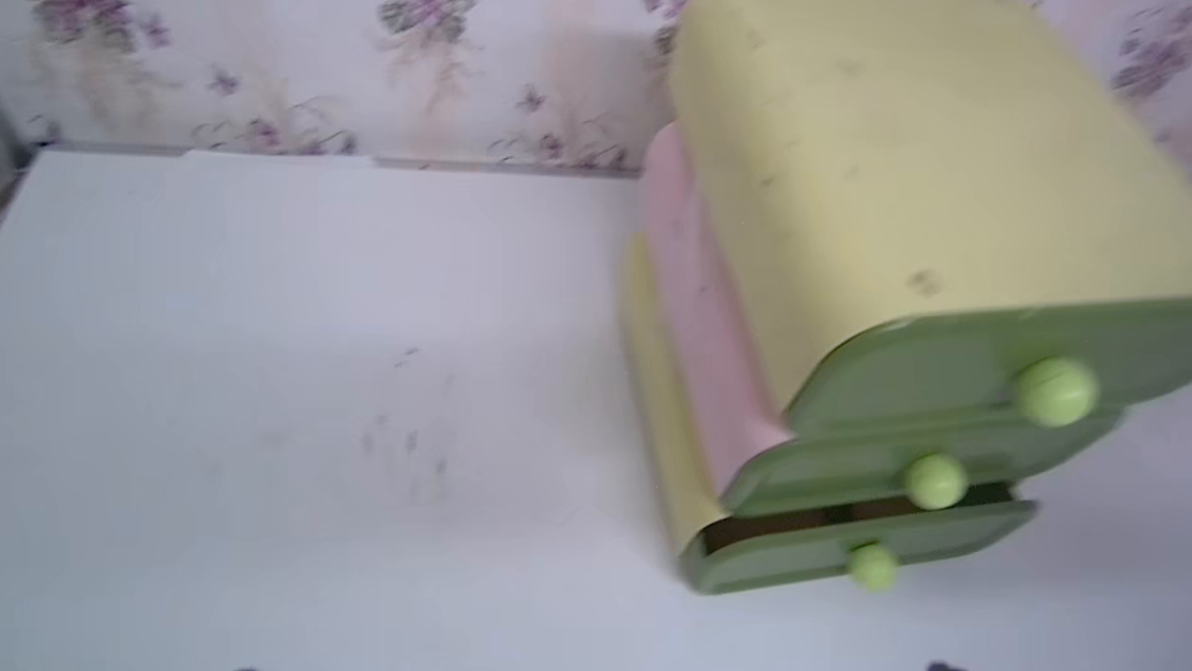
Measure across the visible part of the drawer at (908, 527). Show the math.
Actual span ≈ 19.5 cm
Edges: (681, 562), (1035, 508)
Apparent span = √((1035 - 681)² + (562 - 508)²) = 358 px
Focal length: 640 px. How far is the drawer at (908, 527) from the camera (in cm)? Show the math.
Depth = focal length · actual span / apparent span = 640 · 19.5 / 358 = 34.9 cm
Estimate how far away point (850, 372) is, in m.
0.22
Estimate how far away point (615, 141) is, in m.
0.56
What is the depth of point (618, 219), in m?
0.53
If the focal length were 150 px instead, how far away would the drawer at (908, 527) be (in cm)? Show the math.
Depth = focal length · actual span / apparent span = 150 · 19.5 / 358 = 8.2 cm
